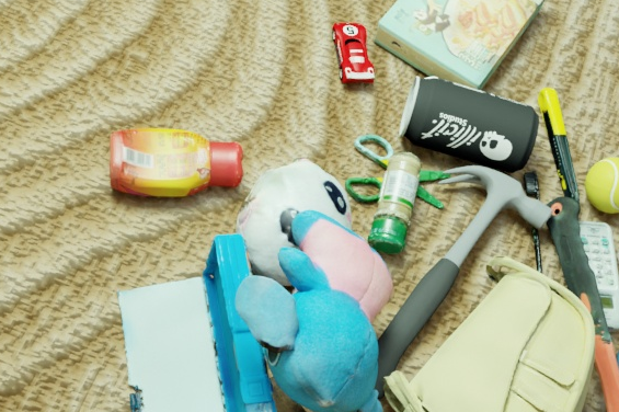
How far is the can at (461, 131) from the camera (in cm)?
114.6
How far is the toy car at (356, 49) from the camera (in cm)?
118.1
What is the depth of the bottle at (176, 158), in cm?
104.6
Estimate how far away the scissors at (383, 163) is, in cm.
113.7
